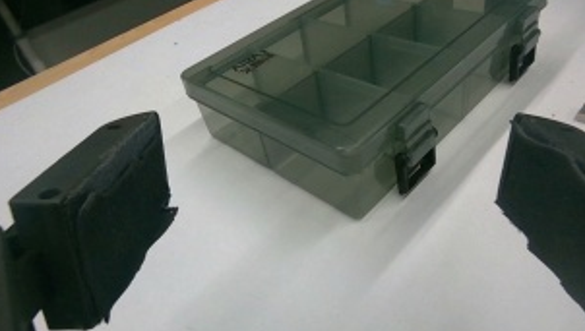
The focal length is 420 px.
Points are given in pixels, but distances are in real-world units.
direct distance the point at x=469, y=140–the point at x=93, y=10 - 69 inches
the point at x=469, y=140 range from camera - 9 inches
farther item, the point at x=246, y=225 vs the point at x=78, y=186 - the point at x=246, y=225
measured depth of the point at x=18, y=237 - 3 inches
